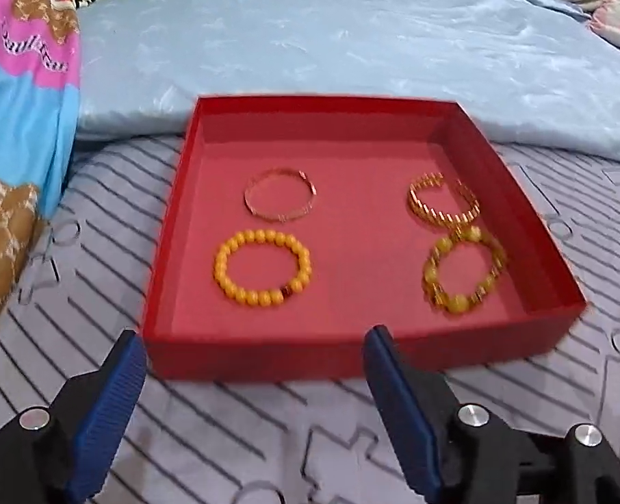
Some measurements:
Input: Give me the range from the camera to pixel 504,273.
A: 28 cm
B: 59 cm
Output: A: 28 cm
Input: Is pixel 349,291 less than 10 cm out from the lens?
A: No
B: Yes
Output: A: No
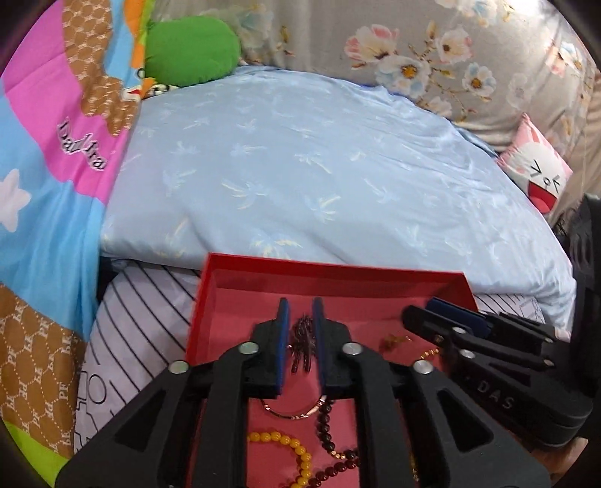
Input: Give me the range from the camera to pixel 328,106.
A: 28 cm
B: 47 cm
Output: B: 47 cm
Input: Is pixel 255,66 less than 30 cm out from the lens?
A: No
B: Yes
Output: A: No
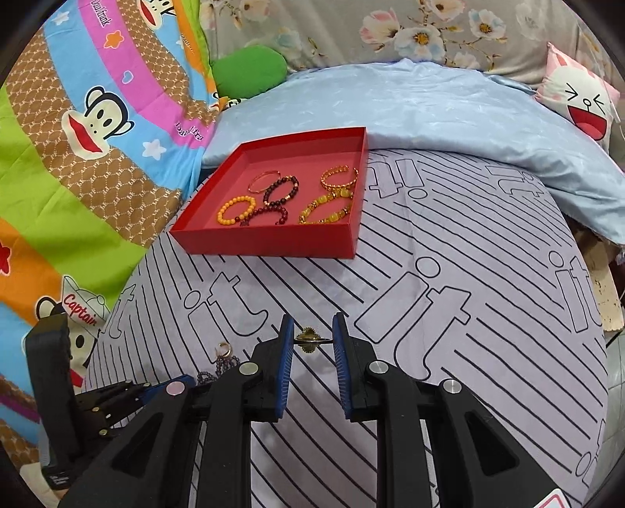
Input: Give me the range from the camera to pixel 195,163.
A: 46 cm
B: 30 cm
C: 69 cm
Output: A: 46 cm
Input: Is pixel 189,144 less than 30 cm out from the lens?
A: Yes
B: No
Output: B: No
